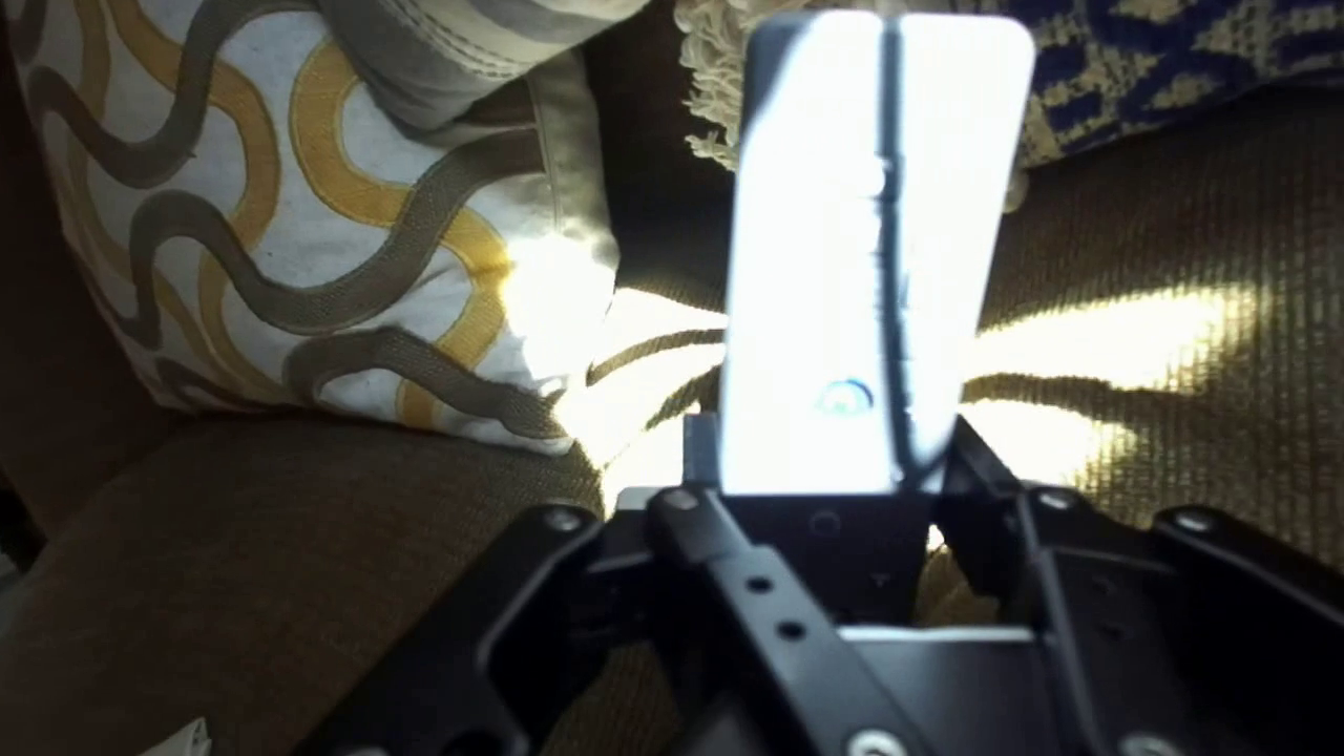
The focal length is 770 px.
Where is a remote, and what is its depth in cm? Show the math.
Pixel: (818, 264)
Edge pixels: (731, 244), (989, 269)
Apparent size = √((989 − 731)² + (269 − 244)²) = 259 px
Actual size ≈ 4.6 cm
Distance from the camera = focal length × actual size ÷ apparent size = 770 × 4.6 ÷ 259 = 13.7 cm
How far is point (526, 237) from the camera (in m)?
0.355
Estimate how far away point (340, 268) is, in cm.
34.2
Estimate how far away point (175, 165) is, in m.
0.359
